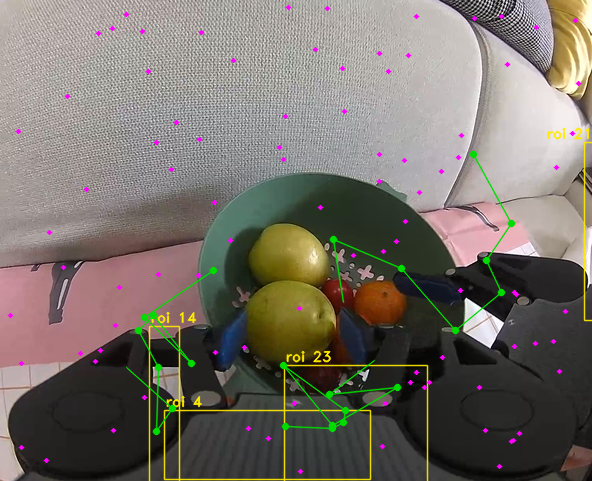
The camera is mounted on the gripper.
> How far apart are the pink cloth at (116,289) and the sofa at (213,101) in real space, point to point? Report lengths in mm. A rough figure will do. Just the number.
189
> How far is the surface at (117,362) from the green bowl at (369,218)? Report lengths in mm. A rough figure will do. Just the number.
240
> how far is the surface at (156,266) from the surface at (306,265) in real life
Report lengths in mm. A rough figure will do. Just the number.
146
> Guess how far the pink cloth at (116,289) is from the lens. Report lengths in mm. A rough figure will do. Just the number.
229
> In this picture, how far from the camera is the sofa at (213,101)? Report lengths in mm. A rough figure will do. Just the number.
217
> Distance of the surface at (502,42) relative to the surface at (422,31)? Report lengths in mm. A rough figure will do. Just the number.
233
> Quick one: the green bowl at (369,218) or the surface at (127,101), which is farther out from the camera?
green bowl at (369,218)
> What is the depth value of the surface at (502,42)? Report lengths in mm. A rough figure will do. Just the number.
308
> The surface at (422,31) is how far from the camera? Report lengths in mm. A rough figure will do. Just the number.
246
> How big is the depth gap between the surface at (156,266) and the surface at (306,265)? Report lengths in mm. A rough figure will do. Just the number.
35
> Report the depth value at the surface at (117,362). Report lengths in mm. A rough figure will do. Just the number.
74
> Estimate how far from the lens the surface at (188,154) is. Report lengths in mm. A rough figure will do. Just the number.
235
